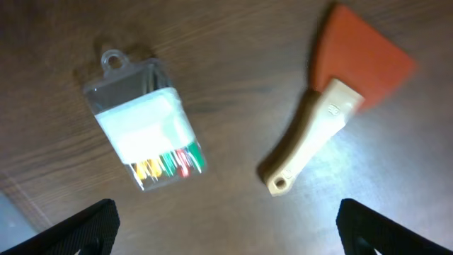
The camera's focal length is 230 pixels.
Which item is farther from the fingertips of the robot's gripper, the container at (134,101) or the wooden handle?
The wooden handle
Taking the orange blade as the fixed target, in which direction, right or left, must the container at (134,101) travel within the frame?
Right
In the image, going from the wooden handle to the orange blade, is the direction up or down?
Up
